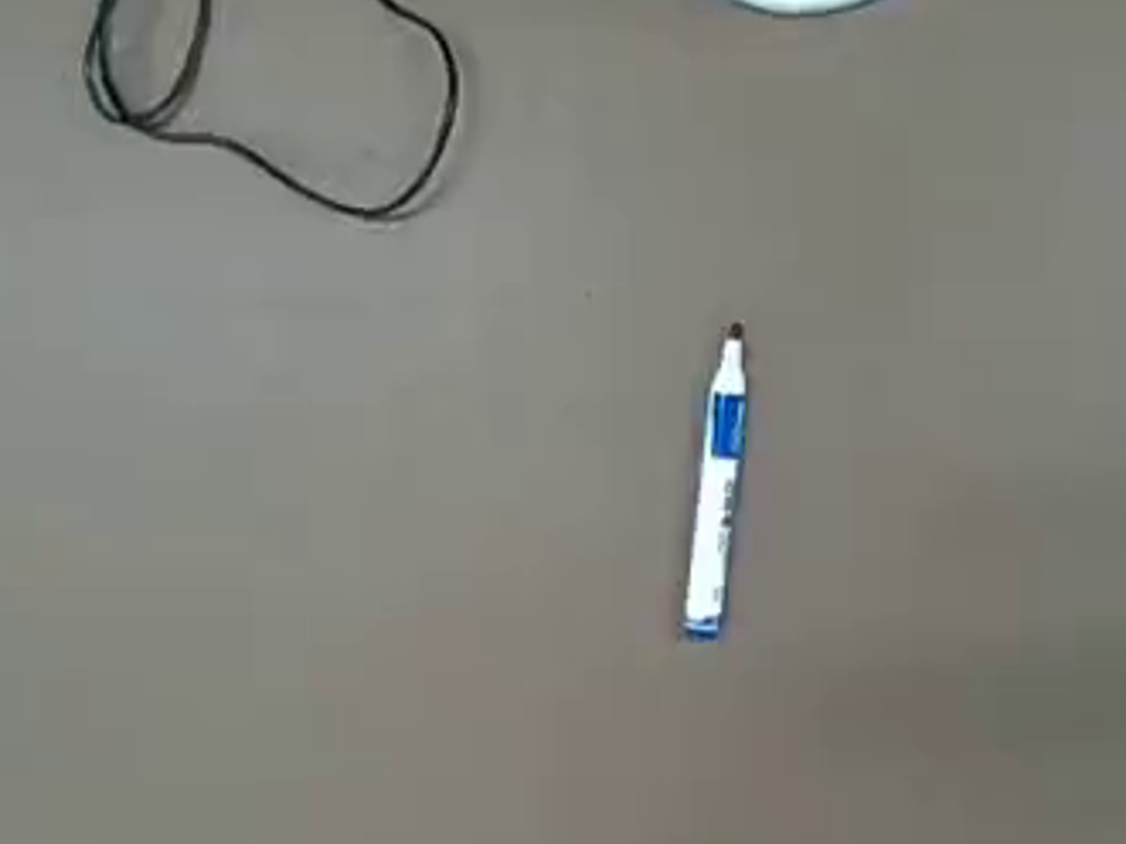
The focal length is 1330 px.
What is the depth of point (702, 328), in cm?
57.8
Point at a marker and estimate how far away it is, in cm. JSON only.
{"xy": [729, 396], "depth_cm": 57.3}
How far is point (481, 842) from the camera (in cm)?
60.7
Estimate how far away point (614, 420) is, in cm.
58.5
